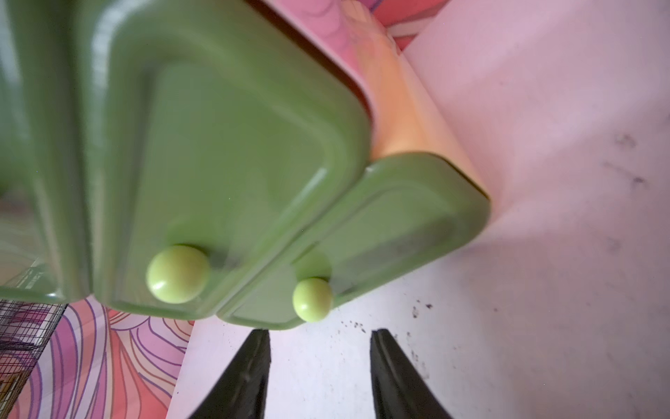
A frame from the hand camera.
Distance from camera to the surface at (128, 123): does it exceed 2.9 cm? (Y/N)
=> Y
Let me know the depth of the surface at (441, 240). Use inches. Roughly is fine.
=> 4 in
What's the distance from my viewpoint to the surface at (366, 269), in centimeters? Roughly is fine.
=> 13 cm
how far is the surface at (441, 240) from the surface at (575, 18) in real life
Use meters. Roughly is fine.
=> 0.12 m
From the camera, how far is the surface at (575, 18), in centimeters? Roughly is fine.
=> 11 cm
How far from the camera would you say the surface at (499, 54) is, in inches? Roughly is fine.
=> 6 in
